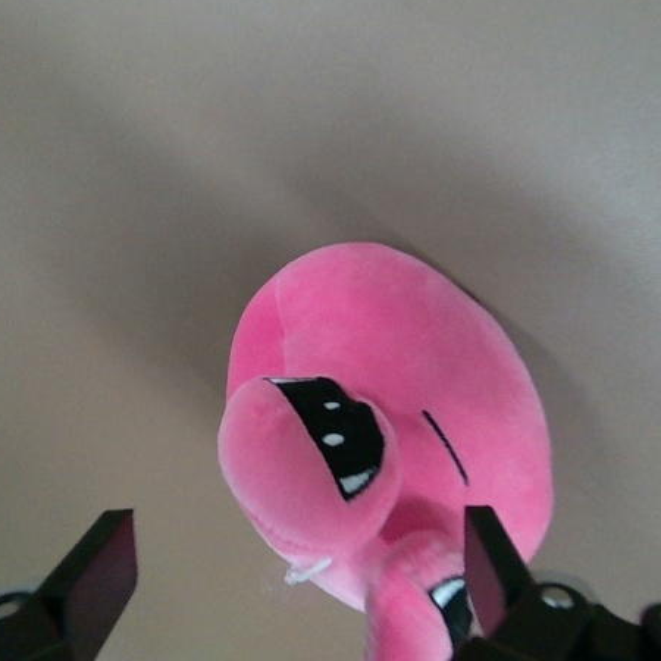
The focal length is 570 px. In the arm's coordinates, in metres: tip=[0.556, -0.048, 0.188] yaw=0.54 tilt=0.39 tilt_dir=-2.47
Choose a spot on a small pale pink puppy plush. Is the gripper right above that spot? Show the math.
Small pale pink puppy plush: at (384, 412)
Spot straight below the gripper: (340, 470)
Gap right in the image ≈ 0.002 m
Gap up in the image ≈ 0.007 m
Image right, in the arm's axes = (cos(yaw), sin(yaw)) = (cos(0.54), sin(0.54)) = (0.858, 0.514)
Image up, in the arm's axes = (-sin(yaw), cos(yaw)) = (-0.514, 0.858)
Move = gap right × image right + gap up × image up = 0.002 × (0.858, 0.514) + 0.007 × (-0.514, 0.858) = (-0.002, 0.007) m
New position = tip + move = (0.556, -0.048) + (-0.002, 0.007) = (0.554, -0.041) m
Length of the move = √((-0.002)² + 0.007²) = 0.007 m
Lined up (within 0.02 m)? 0.007 < 0.02, so yes
